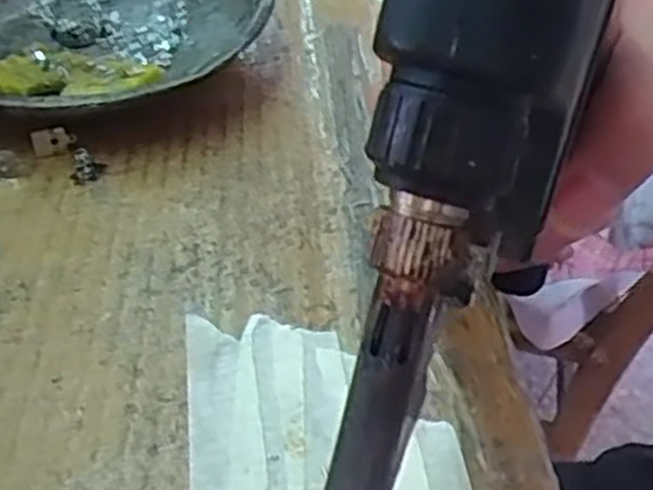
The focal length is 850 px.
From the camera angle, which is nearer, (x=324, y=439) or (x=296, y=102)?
(x=324, y=439)

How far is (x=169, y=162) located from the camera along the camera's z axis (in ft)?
0.94

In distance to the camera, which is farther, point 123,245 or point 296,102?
point 296,102

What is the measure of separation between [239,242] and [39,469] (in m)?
0.09

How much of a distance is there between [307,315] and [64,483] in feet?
0.25

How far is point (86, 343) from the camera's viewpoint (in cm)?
22.6

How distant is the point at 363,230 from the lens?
26.1cm

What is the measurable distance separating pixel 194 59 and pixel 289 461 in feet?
0.60

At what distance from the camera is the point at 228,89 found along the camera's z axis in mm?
322

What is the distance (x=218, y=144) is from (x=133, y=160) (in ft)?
0.10

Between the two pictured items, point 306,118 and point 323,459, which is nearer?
point 323,459

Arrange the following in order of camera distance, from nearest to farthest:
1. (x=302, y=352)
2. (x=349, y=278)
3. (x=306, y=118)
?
(x=302, y=352), (x=349, y=278), (x=306, y=118)

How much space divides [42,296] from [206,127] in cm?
9.4

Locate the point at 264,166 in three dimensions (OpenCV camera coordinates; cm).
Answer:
(-2.1, -2.7, 28.9)

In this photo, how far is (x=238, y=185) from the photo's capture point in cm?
28.0

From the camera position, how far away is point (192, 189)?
0.909 ft

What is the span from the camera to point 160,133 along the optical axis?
0.988ft

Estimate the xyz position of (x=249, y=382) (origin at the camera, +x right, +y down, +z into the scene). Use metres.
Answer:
(-0.019, 0.035, 0.216)

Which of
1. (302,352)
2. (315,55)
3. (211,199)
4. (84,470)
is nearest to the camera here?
(84,470)

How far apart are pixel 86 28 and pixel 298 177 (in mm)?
137

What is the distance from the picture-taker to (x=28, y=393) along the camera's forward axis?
21.2cm

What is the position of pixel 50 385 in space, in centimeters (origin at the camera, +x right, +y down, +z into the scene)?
(-6.9, 3.5, 21.4)

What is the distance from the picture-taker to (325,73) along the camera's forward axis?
34.1 cm
